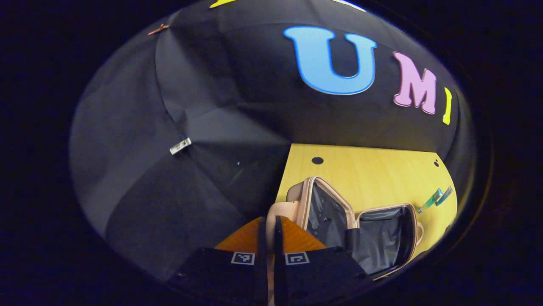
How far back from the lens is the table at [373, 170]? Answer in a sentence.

The photo places the table at [373, 170] at a depth of 0.512 m.

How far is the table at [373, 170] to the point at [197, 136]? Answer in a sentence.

The straight-line distance between the table at [373, 170] and the point at [197, 136] is 0.775 m.

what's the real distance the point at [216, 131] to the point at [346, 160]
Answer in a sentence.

A string stretched from the point at [216, 131] to the point at [346, 160] would measure 0.597 m.

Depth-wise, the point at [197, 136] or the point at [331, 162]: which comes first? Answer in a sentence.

Weighing the point at [197, 136] against the point at [331, 162] for camera distance, the nearer is the point at [197, 136].

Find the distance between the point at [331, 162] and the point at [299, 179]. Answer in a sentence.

The actual distance between the point at [331, 162] and the point at [299, 179] is close to 0.189 m.

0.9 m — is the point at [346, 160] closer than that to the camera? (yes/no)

yes

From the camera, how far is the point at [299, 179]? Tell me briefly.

The camera depth at the point at [299, 179] is 0.545 m.

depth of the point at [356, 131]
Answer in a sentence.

From where the picture was taken, the point at [356, 131] is about 0.540 m away.

